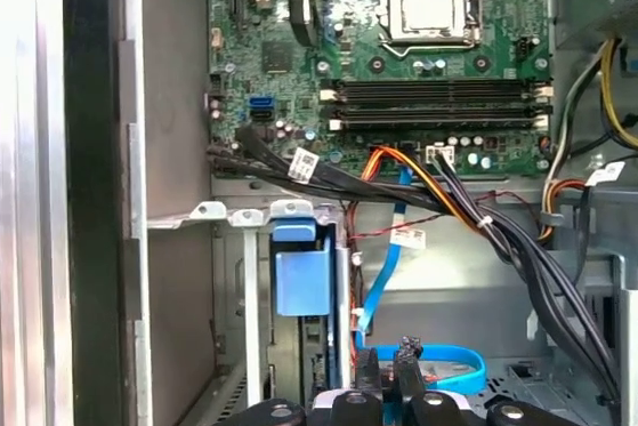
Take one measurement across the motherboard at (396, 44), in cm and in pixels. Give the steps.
Physical size ~ 24.1 cm
Opposite edges: (209, 44), (548, 44)
Size in pixels = 548 - 209 = 339 px
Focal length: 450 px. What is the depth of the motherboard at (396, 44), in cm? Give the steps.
Depth = focal length * physical size / size in pixels = 450 * 24.1 / 339 = 32.0 cm
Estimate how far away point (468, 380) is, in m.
0.176
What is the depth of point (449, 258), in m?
0.344
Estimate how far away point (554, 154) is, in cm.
32.1
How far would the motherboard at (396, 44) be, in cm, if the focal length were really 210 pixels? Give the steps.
Depth = focal length * physical size / size in pixels = 210 * 24.1 / 339 = 14.9 cm
